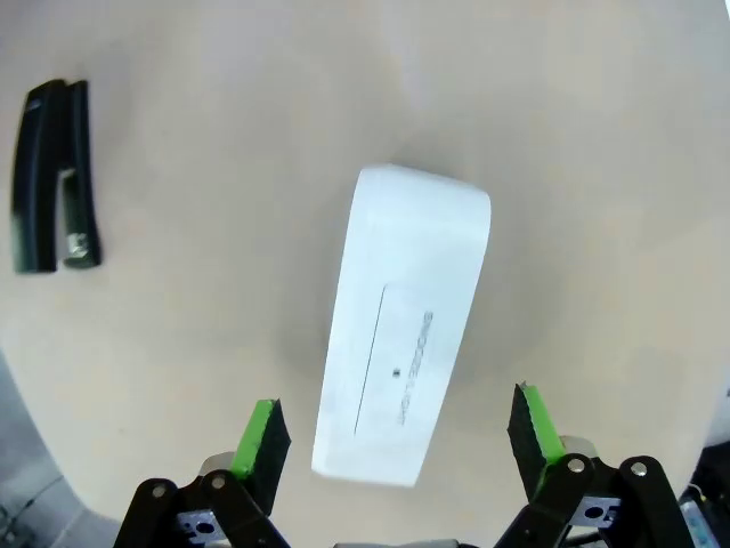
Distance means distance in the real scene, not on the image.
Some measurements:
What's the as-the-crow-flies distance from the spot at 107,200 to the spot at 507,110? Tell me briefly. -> Just about 23.6 centimetres.
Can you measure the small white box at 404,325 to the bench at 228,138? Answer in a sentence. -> That's roughly 14.0 centimetres.
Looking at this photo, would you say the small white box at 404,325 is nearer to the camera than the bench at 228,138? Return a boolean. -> True
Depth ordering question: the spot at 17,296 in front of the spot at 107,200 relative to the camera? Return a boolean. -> False
